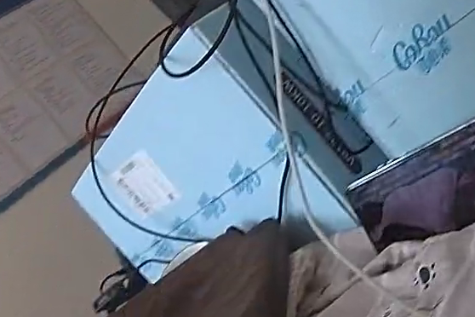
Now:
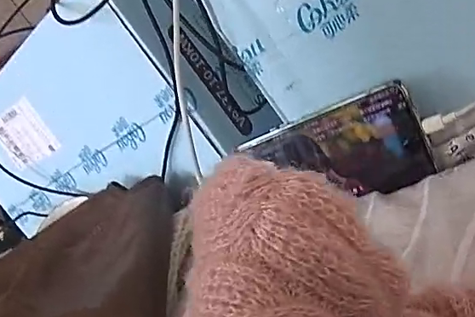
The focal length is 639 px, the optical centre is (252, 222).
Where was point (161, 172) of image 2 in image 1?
[277, 214]
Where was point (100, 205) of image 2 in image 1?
[219, 249]
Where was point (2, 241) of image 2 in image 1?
[127, 288]
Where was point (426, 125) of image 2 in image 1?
out of view
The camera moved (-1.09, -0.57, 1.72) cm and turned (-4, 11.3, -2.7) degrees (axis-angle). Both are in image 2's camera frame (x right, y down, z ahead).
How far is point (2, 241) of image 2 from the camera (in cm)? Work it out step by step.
Match in image 1: (127, 288)
Lens distortion: too large to triangulate
Estimated depth ~ 91.1 cm
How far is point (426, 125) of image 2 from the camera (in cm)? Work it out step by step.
Match in image 1: out of view, so can't triangulate
Estimated depth ~ 41.2 cm
